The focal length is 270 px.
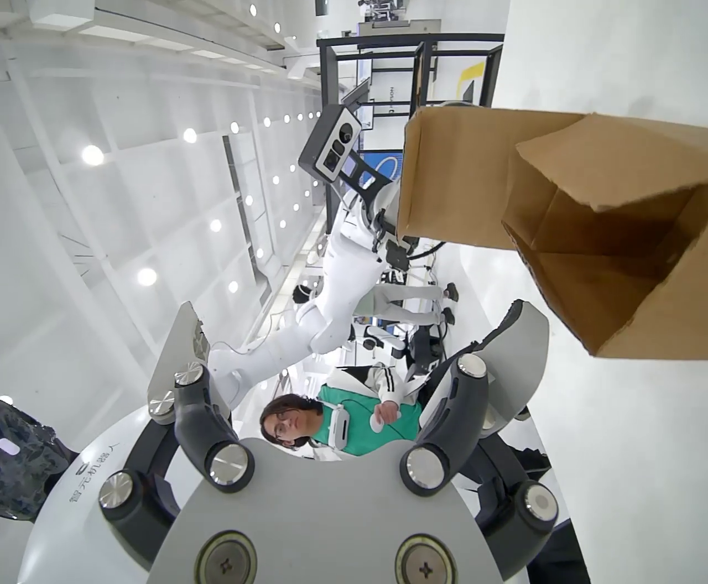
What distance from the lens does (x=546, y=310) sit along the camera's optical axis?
261 mm

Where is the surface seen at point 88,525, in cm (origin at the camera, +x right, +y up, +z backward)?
(-26.6, -26.2, -28.2)

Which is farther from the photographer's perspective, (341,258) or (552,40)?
(341,258)

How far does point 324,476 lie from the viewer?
0.193ft

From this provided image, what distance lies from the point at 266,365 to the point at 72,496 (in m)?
0.33

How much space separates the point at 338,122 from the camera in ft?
0.79

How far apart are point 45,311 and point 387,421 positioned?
12.370ft

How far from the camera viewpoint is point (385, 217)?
0.840 ft

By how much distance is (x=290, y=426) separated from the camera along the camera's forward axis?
1.14m

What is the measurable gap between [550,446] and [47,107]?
459.2 cm

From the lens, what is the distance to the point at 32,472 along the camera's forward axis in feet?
1.31

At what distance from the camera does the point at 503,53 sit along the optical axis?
1.116 feet

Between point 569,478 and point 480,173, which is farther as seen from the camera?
point 569,478

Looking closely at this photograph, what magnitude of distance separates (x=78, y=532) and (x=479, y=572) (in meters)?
0.44

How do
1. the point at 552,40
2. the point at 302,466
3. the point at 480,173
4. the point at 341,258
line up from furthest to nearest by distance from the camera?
the point at 341,258 → the point at 552,40 → the point at 480,173 → the point at 302,466

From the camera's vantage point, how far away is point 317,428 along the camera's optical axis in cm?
118.6

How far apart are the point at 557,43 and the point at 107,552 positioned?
0.71m

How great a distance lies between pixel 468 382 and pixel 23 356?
13.850 feet

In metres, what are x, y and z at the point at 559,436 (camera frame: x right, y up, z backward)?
(0.215, -0.134, -0.228)

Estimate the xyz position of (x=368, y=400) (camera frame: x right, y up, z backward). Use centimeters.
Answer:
(16.8, -49.7, -119.5)

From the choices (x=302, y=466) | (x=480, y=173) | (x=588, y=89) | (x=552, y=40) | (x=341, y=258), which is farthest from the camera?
(x=341, y=258)

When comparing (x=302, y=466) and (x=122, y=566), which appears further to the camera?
(x=122, y=566)

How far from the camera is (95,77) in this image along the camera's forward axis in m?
2.97
